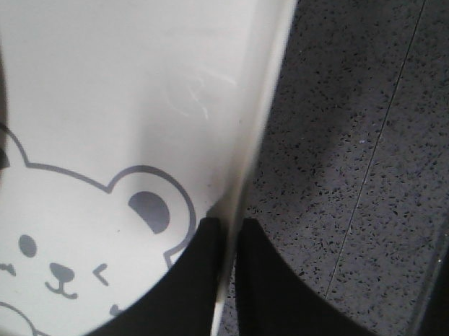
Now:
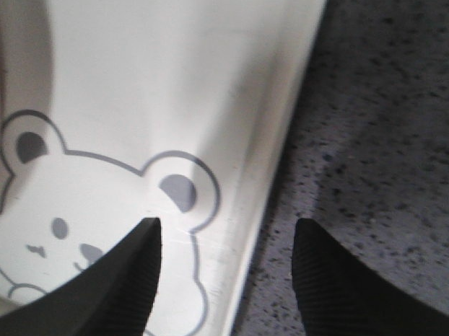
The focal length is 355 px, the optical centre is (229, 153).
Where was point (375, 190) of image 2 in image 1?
[315, 158]
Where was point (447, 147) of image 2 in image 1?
[349, 135]
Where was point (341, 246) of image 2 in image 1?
on the gripper
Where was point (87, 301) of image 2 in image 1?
on the gripper
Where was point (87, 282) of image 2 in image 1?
on the gripper
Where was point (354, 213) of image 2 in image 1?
[305, 171]
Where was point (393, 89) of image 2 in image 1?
[322, 105]
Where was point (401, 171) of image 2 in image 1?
[328, 147]
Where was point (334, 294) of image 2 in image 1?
on the gripper
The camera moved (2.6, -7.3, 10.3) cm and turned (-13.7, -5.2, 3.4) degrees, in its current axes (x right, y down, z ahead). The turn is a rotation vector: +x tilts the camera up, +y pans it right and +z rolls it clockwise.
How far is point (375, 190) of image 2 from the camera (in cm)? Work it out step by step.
In image 1: (315, 158)
Lens distortion: small
Without the rotation = (315, 158) rotated by (13.7, 5.2, -3.4) degrees = (351, 64)
Disparity in y = 64 − 190 = -126 px
Pixels from centre = 64 − 153 = -89 px
Depth = (focal length × move down − pixels from centre × move ahead) ÷ disparity = (355 × (-7.3) − (-89) × 10.3) ÷ (-126) = (-2591.5 − (-916.7)) ÷ (-126) = -1674.8 ÷ (-126) = 13.3 cm
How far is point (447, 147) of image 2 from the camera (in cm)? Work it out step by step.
In image 1: (349, 135)
Lens distortion: small
Without the rotation = (349, 135) rotated by (13.7, 5.2, -3.4) degrees = (389, 36)
Disparity in y = 36 − 147 = -111 px
Pixels from centre = 36 − 153 = -117 px
Depth = (focal length × move down − pixels from centre × move ahead) ÷ disparity = (355 × (-7.3) − (-117) × 10.3) ÷ (-111) = (-2591.5 − (-1205.1)) ÷ (-111) = -1386.4 ÷ (-111) = 12.5 cm
